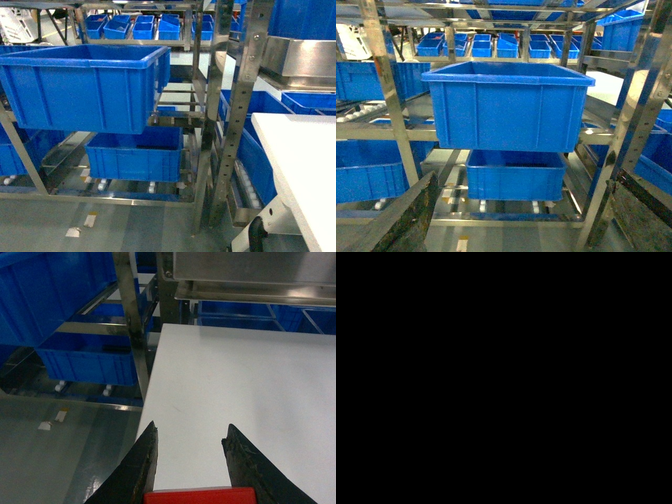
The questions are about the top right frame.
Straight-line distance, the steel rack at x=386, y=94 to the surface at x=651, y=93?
73.8 cm
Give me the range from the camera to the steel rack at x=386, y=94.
55.6 cm
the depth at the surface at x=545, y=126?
46.4 cm
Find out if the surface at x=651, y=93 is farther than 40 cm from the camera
yes
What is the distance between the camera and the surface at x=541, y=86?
42.4 cm
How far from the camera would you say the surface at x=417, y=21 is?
92.2 cm
